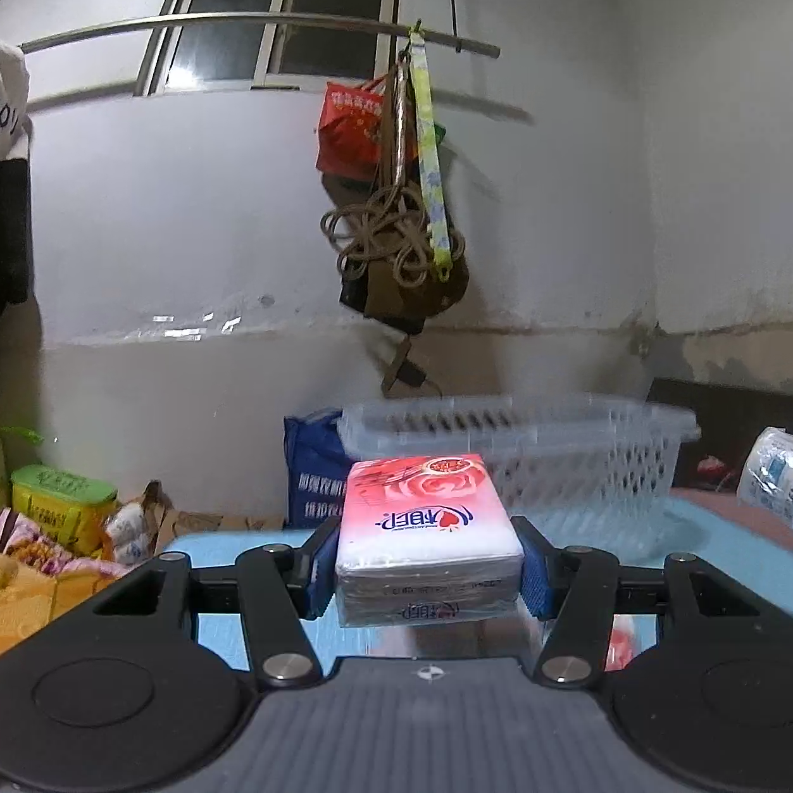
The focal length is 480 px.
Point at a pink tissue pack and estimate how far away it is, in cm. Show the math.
Position in the image: (428, 537)
Edges: (338, 544), (516, 534)
Apparent span = sqrt((516 - 338)**2 + (544 - 534)**2) = 178 px
True span ~ 4.8 cm
Distance = focal length * true span / apparent span = 480 * 4.8 / 178 = 12.9 cm
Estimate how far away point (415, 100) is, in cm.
86.6
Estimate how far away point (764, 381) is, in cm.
104.2
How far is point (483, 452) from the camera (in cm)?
29.6
